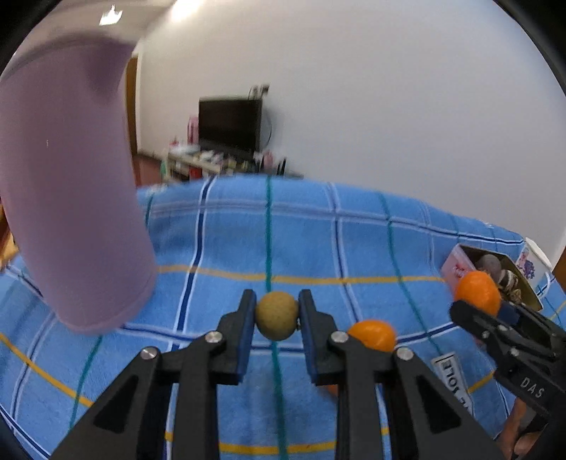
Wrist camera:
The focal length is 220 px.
> From the camera, how far is the surface at (x=331, y=85) (mm)? Just the number.
1095
> Please tell me the depth of the surface at (x=237, y=300) as seen from the camera. (in mm) Just the number.
185
> Is the surface at (x=155, y=306) less than 100 mm out from the lens?
no
